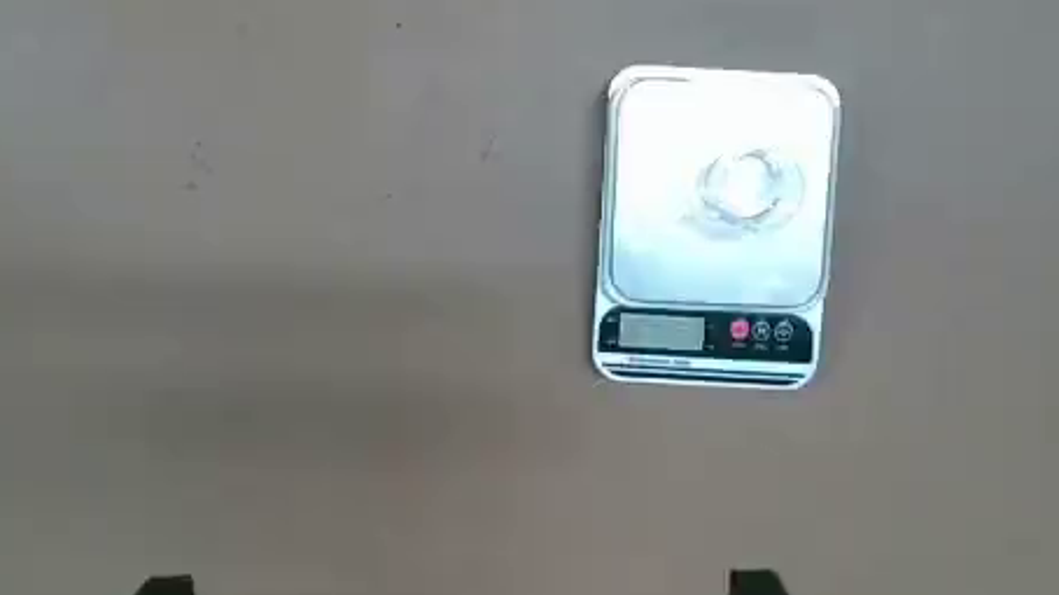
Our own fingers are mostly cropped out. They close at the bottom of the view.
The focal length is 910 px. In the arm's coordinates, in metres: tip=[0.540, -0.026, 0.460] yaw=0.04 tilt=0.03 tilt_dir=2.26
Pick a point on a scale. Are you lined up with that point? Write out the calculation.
Scale: pixel (717, 199)
Where the gripper would land: (524, 282)
Gap right in the image: about 0.122 m
Gap up in the image: about 0.055 m
Image right, in the arm's axes = (cos(yaw), sin(yaw)) = (cos(0.04), sin(0.04)) = (0.999, 0.040)
Image up, in the arm's axes = (-sin(yaw), cos(yaw)) = (-0.040, 0.999)
Move = gap right * image right + gap up * image up = 0.122 * (0.999, 0.040) + 0.055 * (-0.040, 0.999) = (0.120, 0.060) m
Goal = tip + move = (0.540, -0.026) + (0.120, 0.060) = (0.660, 0.034) m
Distance to move = sqrt(0.120^2 + 0.060^2) = 0.134 m
Lined up (within 0.02 m)? 0.134 >= 0.02, so no
